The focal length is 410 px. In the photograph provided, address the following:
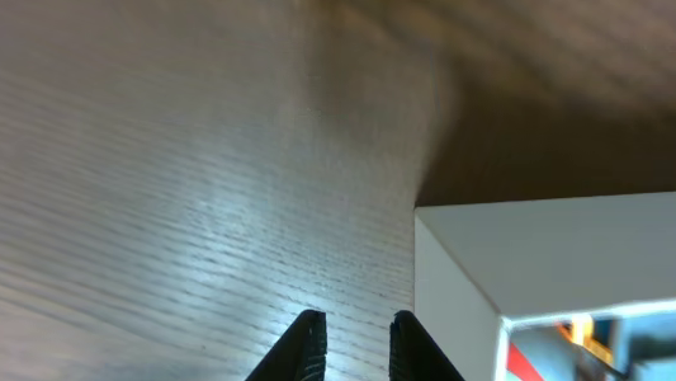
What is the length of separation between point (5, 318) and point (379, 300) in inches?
7.42

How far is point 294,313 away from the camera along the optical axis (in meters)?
0.220

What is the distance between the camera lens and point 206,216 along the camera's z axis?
203 mm

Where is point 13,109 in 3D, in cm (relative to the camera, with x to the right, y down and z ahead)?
(-14.4, -3.6, 18.6)

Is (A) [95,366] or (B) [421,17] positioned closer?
(B) [421,17]

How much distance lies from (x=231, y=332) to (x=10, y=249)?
0.113m

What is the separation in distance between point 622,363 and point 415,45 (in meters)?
0.150

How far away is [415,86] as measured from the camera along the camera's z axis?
0.195 metres

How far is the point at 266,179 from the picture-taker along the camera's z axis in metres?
0.201

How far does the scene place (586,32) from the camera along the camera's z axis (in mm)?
193

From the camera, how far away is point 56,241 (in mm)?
202

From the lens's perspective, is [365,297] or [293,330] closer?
[293,330]

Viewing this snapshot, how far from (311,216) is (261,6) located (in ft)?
0.327

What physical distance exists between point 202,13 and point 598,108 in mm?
196

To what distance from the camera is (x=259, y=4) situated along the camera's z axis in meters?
0.182

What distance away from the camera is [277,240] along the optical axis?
0.209 meters

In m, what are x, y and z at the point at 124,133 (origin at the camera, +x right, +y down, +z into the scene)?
(-0.098, -0.026, 0.192)

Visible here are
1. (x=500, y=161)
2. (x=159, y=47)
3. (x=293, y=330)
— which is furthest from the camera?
(x=500, y=161)

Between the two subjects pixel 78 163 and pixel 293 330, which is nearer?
pixel 293 330

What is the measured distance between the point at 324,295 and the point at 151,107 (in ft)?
0.408

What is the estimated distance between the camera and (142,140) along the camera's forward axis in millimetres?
193

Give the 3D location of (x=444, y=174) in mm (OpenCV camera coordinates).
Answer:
(54, -8, 206)

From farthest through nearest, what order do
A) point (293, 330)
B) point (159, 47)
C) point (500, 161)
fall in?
point (500, 161), point (159, 47), point (293, 330)
